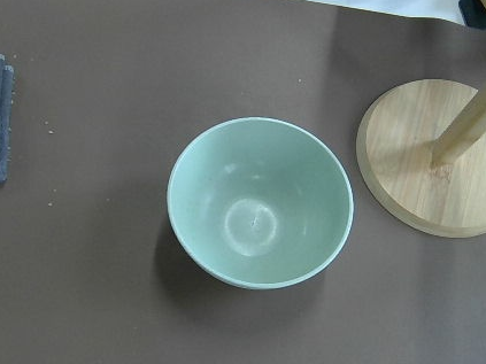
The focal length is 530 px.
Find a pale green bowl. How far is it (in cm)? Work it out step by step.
Position in the image: (261, 203)
Endpoints: (195, 138), (323, 266)
Apparent size = √((323 - 195)² + (266 - 138)²) = 181 px
True size ≈ 13.2 cm
Distance from the camera = focal length · true size / apparent size = 530 · 13.2 / 181 = 38.7 cm
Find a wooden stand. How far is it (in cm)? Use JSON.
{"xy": [441, 150], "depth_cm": 44.0}
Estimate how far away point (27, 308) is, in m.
0.401
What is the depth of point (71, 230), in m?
0.425
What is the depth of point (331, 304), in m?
0.413
